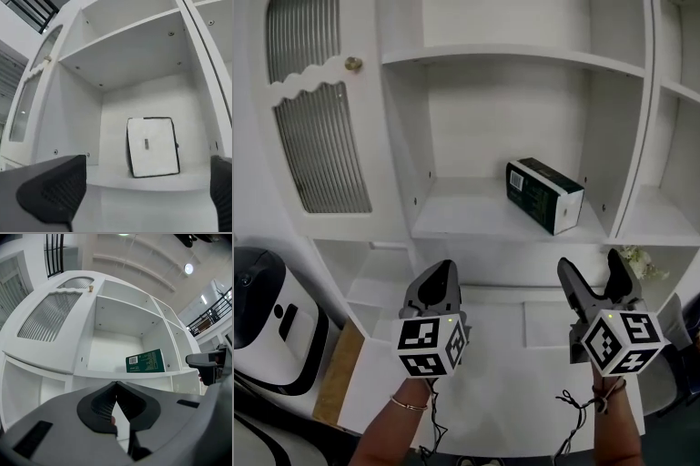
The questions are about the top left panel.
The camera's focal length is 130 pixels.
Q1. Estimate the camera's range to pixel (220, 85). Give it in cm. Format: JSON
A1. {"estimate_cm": 13.8}

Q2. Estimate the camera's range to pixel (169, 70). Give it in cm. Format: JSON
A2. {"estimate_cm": 41.1}

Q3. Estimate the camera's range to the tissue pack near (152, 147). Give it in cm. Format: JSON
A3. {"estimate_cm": 18.7}

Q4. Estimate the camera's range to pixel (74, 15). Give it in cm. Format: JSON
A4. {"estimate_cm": 48.5}

